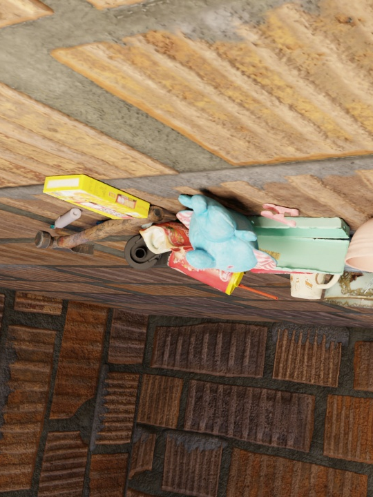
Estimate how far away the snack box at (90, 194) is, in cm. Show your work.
Opposite edges: (46, 176), (147, 216)
True span across the view ≈ 16.5 cm
Apparent span = √((147 − 46)² + (216 − 176)²) = 109 px
Focal length ≈ 630 px
Distance = focal length × true span ÷ apparent span = 630 × 16.5 ÷ 109 = 95.4 cm
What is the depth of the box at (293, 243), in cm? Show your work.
Opposite edges: (257, 241), (349, 243)
True span across the view ≈ 15.1 cm
Apparent span = √((349 − 257)² + (243 − 241)²) = 92 px
Distance = focal length × true span ÷ apparent span = 630 × 15.1 ÷ 92 = 103.4 cm
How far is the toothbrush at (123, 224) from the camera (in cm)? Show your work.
Opposite edges: (96, 224), (155, 222)
True span across the view ≈ 10.9 cm
Apparent span = √((155 − 96)² + (224 − 222)²) = 59 px
Distance = focal length × true span ÷ apparent span = 630 × 10.9 ÷ 59 = 116.4 cm
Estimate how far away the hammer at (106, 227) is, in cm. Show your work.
Opposite edges: (35, 245), (163, 216)
True span across the view ≈ 23.7 cm
Apparent span = √((163 − 35)² + (245 − 216)²) = 131 px
Distance = focal length × true span ÷ apparent span = 630 × 23.7 ÷ 131 = 114.0 cm
